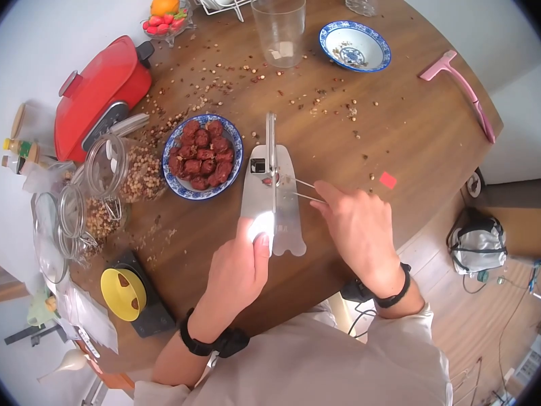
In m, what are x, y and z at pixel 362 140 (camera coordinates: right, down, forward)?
(0.165, -0.111, 0.333)

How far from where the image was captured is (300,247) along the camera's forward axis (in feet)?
1.12

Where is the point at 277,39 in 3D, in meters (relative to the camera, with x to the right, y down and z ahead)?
(0.016, -0.333, 0.327)

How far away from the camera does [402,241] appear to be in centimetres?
32.6

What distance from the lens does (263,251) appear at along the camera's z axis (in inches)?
9.35

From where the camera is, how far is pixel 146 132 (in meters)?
0.38

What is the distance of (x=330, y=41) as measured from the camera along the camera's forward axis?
1.072 feet

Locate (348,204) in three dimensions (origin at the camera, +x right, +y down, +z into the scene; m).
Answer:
(0.085, 0.002, 0.214)

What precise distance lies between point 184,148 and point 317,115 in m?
0.24

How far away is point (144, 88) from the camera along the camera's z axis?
0.35 metres

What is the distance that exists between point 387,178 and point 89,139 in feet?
2.05

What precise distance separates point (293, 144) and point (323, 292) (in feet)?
0.88

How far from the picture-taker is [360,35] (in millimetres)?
310

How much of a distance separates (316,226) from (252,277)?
0.16 meters

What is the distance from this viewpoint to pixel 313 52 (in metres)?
0.34

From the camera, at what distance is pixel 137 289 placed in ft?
1.01

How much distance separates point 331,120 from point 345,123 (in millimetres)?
27
